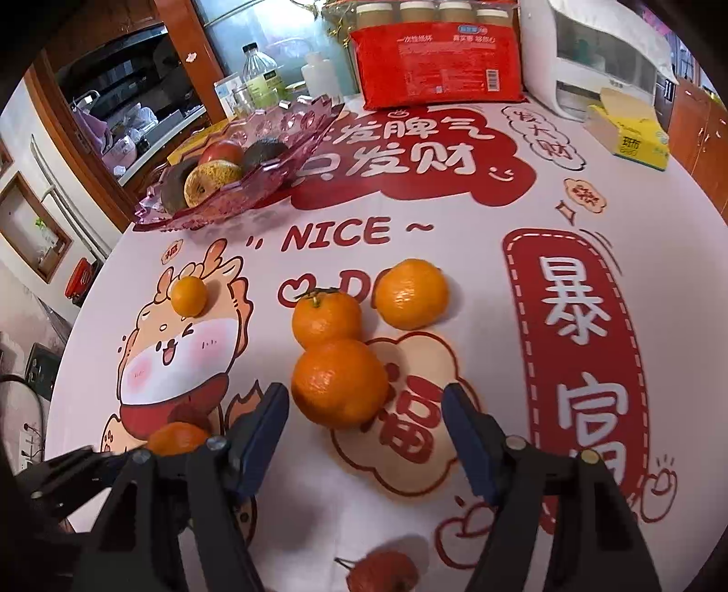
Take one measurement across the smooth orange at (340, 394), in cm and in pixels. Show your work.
Real size ≈ 4.1 cm
Opposite edges: (331, 341), (347, 428)
Size in the image = √((347 − 331)² + (428 − 341)²) = 88 px
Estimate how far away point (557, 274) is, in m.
0.159
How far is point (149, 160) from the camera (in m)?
0.933
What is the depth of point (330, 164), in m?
0.287
